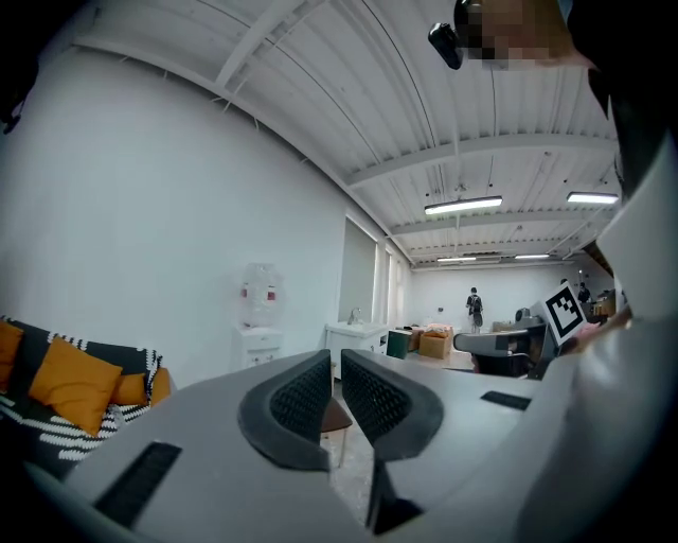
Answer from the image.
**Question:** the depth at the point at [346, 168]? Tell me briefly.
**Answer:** Close to 6.4 feet.

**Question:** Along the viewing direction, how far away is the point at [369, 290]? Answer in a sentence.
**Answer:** That's 10.3 feet.

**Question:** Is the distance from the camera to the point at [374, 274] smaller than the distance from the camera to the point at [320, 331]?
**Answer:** nope

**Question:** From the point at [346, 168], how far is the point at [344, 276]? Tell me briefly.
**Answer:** 5.1 feet or so.

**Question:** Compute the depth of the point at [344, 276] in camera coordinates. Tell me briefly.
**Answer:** Approximately 8.0 feet.

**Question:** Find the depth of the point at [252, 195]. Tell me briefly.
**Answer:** Roughly 4.0 feet from the viewpoint.

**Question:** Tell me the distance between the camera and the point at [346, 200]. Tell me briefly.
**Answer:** About 7.9 feet.

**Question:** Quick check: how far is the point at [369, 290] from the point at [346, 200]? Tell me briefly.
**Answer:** Close to 5.7 feet.

